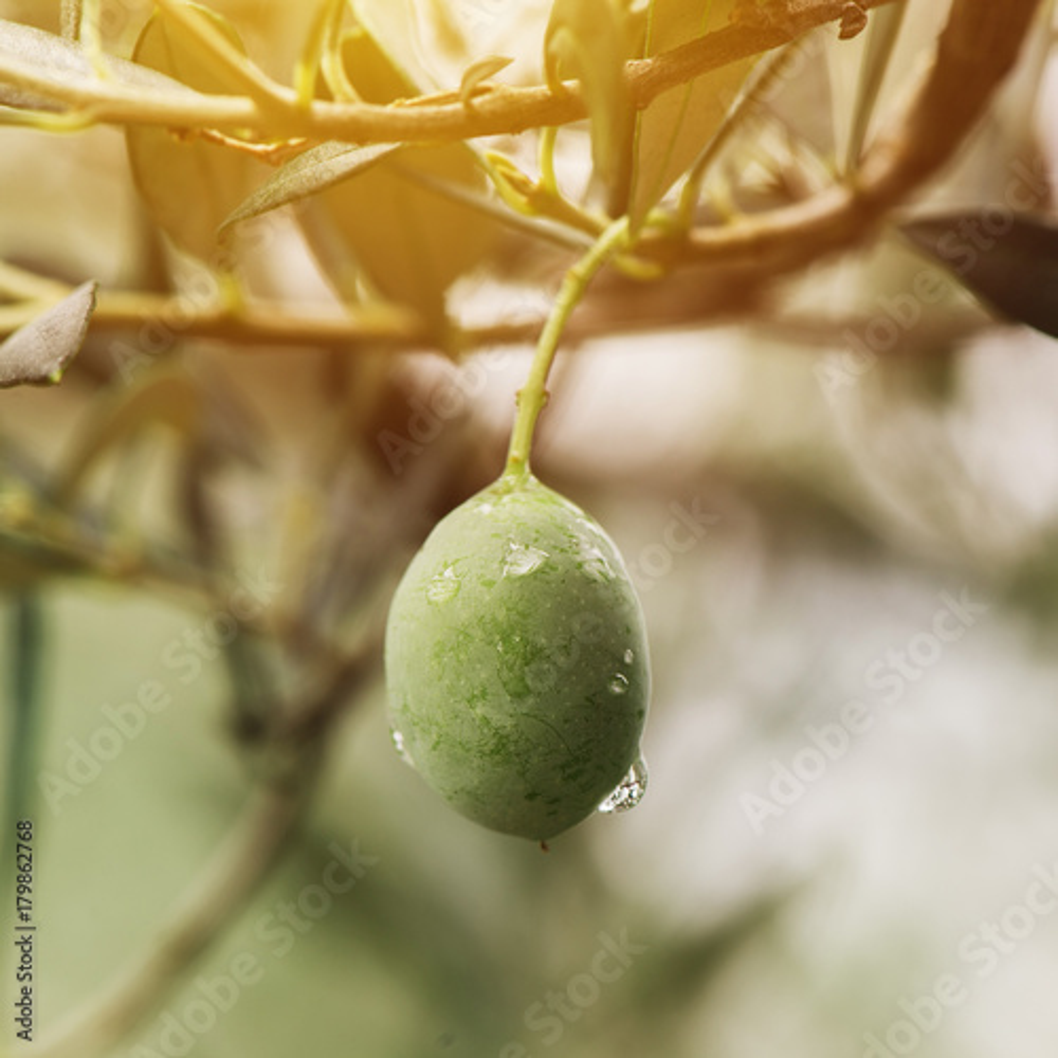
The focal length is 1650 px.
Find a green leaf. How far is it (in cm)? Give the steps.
Location: (309, 176)
Edge pixels: (221, 225), (398, 144)
Apparent size = √((398 − 221)² + (225 − 144)²) = 195 px
Physical size ≈ 1.2 cm
Depth = focal length × physical size ÷ apparent size = 1650 × 1.2 ÷ 195 = 10.2 cm
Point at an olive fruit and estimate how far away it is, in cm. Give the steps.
Location: (521, 663)
Edge pixels: (504, 477), (538, 836)
Apparent size = √((538 − 504)² + (836 − 477)²) = 361 px
Physical size ≈ 2.3 cm
Depth = focal length × physical size ÷ apparent size = 1650 × 2.3 ÷ 361 = 10.5 cm
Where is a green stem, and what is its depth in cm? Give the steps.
Location: (553, 337)
Edge pixels: (506, 472), (623, 216)
Apparent size = √((623 − 506)² + (472 − 216)²) = 281 px
Physical size ≈ 1.9 cm
Depth = focal length × physical size ÷ apparent size = 1650 × 1.9 ÷ 281 = 11.2 cm
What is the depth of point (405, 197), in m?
0.15
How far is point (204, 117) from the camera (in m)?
0.10
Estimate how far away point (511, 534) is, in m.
0.11
